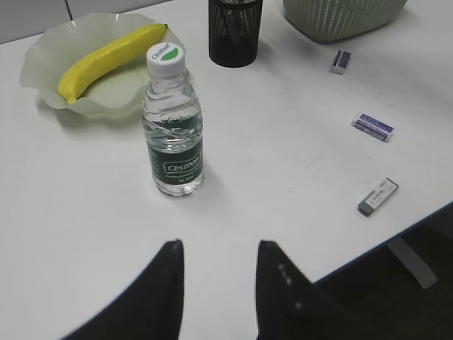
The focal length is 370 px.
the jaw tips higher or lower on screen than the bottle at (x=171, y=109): Lower
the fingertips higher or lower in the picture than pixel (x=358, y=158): Lower
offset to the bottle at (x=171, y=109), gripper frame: Left by 3.9 centimeters, up by 0.6 centimeters, forward by 21.9 centimeters
